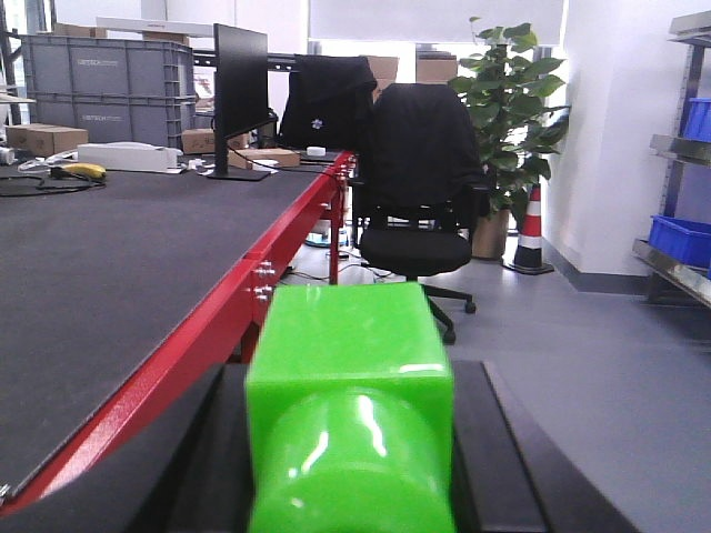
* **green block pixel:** (346, 333)
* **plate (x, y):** not visible
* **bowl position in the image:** can't see any bowl
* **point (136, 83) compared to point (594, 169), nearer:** point (136, 83)
